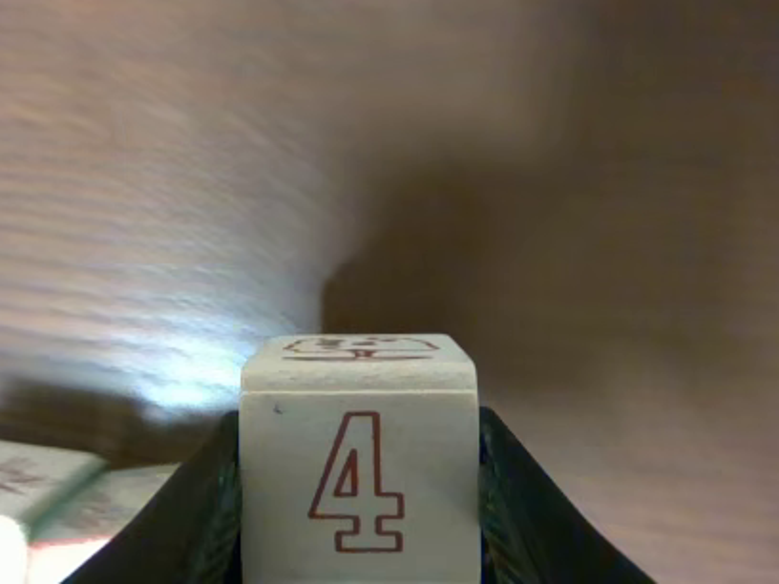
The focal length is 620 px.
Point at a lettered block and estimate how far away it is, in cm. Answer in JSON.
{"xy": [357, 401], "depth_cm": 7.9}
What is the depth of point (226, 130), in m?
0.126
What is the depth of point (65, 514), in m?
0.108
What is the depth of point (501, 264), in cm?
12.2
